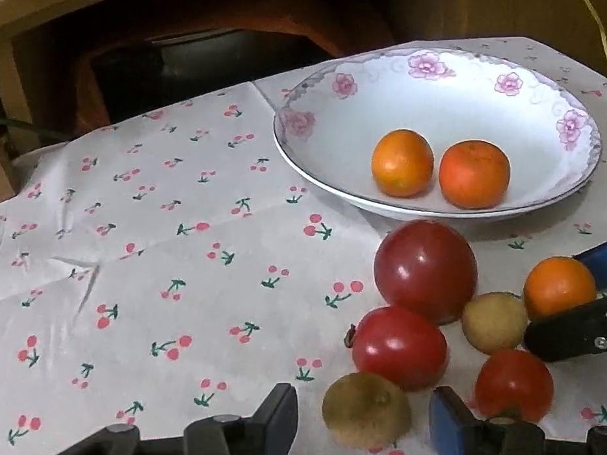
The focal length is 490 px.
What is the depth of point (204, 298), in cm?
21.4
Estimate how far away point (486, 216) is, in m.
0.20
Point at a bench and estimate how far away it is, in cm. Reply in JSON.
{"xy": [101, 256], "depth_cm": 23.5}
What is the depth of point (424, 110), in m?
0.30
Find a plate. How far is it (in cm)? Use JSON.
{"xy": [523, 119], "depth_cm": 28.9}
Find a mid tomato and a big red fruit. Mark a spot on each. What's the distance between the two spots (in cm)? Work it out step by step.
Mid tomato: pixel (400, 346), depth: about 16.9 cm
Big red fruit: pixel (426, 272), depth: about 18.1 cm
Gap in the image plane: about 2.9 cm
Depth gap = 18.1 - 16.9 = 1.2 cm
Straight-line distance = sqrt(gap in the image plane^2 + depth gap^2) = sqrt(2.9^2 + 1.2^2) = 3.1 cm
